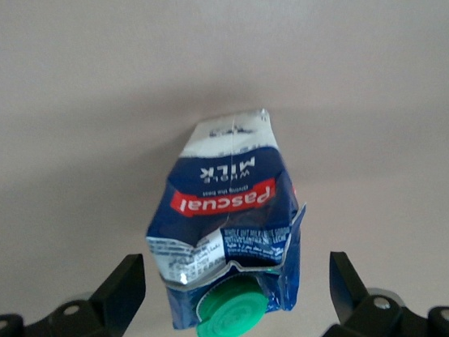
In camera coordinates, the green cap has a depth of 0.134 meters.
